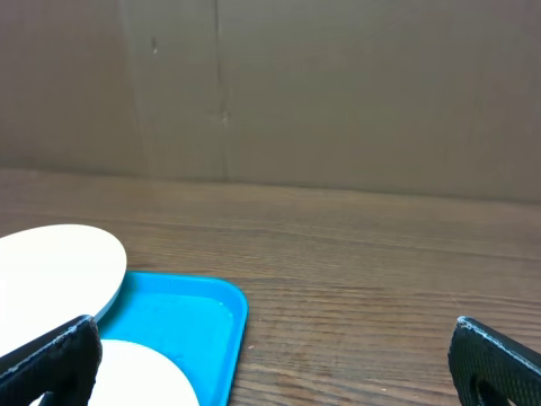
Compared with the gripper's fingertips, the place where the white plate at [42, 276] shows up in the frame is higher.
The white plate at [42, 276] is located 15 in from the end effector's fingertips.
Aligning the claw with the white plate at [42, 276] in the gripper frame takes 10 in to the left and 6 in down.
